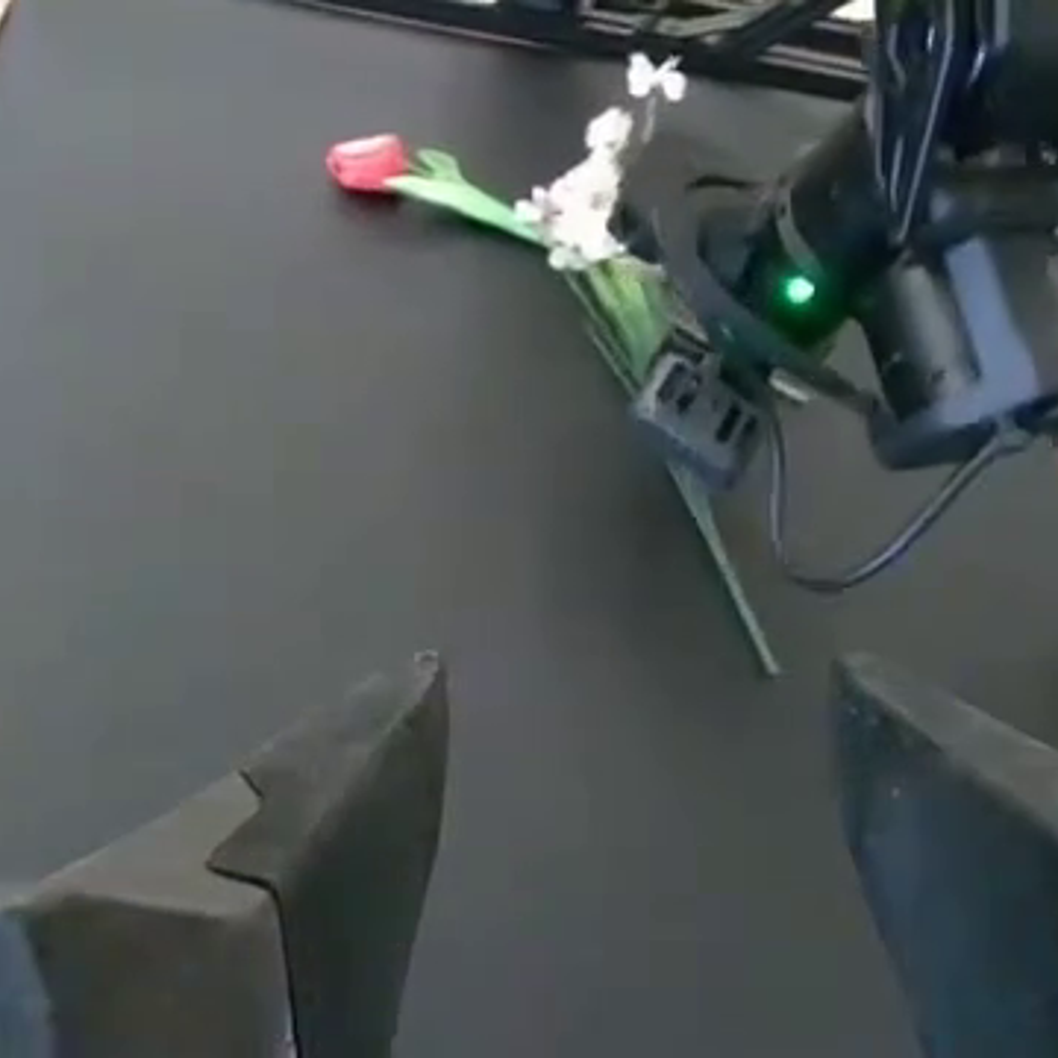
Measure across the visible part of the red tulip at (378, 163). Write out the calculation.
Actual span ≈ 4.7 cm
Opposite edges: (327, 163), (407, 163)
Span in the image = 407 - 327 = 80 px
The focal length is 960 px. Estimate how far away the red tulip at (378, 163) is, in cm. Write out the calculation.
Depth = focal length · actual span / span in the image = 960 · 4.7 / 80 = 56.4 cm
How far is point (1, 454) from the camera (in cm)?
47.2
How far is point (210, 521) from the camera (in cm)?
46.9
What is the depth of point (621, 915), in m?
0.41
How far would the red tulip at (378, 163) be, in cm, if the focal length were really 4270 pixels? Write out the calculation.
Depth = focal length · actual span / span in the image = 4270 · 4.7 / 80 = 250.9 cm
